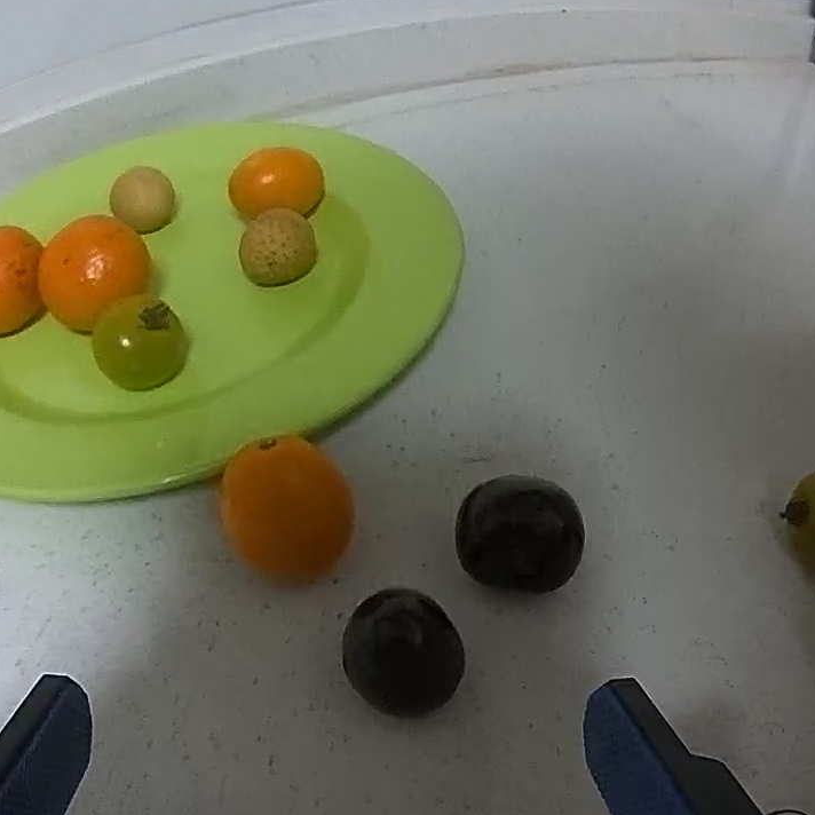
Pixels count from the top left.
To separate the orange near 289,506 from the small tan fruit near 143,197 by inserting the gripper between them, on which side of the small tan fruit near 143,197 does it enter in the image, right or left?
Right

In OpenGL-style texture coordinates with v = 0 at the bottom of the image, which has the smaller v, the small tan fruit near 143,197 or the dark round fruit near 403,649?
The dark round fruit

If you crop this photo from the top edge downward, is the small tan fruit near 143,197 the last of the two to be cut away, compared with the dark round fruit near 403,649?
No

